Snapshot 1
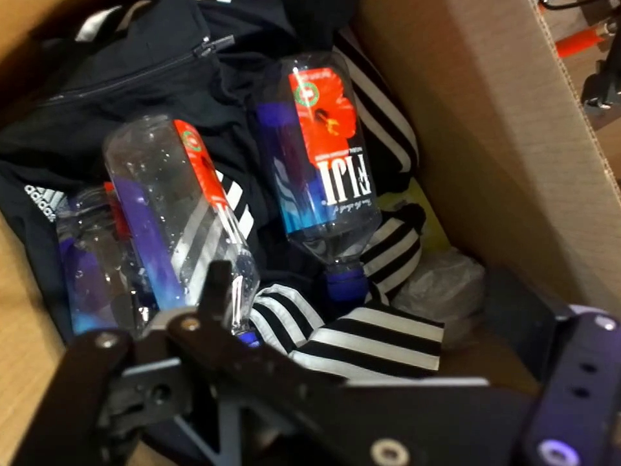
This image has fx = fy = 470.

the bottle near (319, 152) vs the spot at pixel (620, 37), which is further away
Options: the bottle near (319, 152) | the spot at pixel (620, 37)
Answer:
the spot at pixel (620, 37)
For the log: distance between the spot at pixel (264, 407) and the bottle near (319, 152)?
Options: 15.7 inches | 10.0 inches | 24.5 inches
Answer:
10.0 inches
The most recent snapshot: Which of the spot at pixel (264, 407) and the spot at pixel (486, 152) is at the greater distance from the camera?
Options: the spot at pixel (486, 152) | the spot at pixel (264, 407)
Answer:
the spot at pixel (486, 152)
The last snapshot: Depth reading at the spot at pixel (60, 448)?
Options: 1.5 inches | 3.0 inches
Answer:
3.0 inches
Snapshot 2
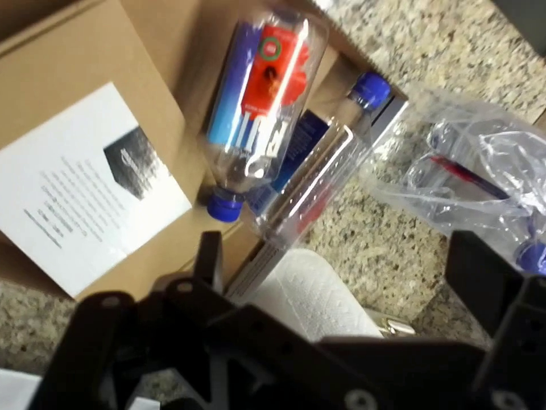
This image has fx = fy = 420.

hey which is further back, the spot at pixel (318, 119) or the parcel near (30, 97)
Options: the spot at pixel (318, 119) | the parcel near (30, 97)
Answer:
the spot at pixel (318, 119)
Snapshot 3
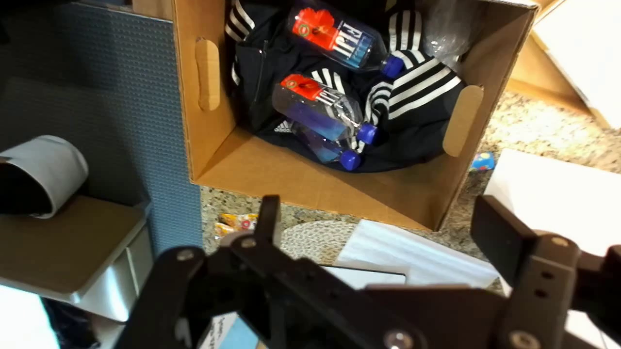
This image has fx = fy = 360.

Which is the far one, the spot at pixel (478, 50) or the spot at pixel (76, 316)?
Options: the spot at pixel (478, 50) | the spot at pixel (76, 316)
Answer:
the spot at pixel (76, 316)
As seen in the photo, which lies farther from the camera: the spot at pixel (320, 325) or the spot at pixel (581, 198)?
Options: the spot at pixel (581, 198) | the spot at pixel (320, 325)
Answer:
the spot at pixel (581, 198)
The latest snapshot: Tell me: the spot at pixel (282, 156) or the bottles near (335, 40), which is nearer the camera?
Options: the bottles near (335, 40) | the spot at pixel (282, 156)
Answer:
the bottles near (335, 40)
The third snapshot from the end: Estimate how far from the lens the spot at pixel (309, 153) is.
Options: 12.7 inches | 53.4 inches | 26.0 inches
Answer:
12.7 inches
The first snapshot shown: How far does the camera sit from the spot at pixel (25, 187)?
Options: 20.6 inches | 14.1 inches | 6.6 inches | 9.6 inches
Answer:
14.1 inches
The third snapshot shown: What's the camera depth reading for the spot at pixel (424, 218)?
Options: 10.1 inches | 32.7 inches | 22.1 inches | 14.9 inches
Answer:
22.1 inches
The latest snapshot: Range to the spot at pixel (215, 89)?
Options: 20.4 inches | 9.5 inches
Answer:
20.4 inches
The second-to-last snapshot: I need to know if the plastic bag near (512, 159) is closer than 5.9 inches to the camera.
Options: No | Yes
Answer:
No
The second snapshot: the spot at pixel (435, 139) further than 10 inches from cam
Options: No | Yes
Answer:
Yes
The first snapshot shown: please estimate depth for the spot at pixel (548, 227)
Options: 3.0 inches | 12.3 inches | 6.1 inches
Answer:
12.3 inches
